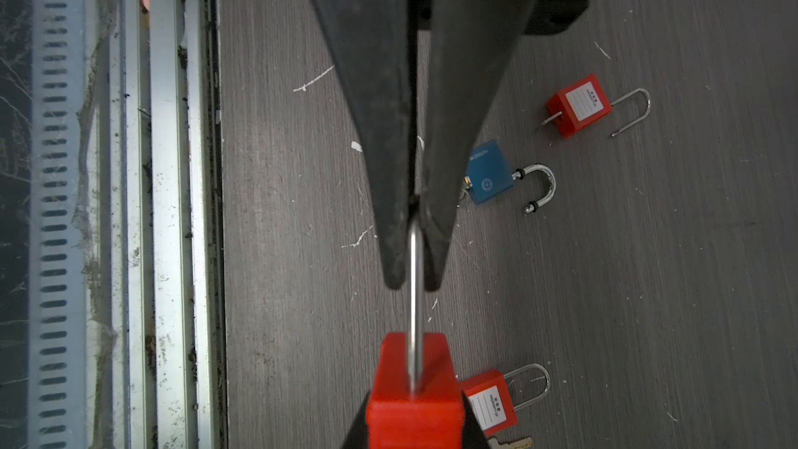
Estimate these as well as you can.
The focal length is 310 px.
1. If you read the image row by row starting at the top edge, which of the thin steel shackle or the blue square padlock comes up first?
the blue square padlock
2. If the gripper must move away from the blue square padlock, should it shift left or right in this view?
left
3. Pulled directly away from the camera, would the blue square padlock lead the way ahead of the thin steel shackle?
yes
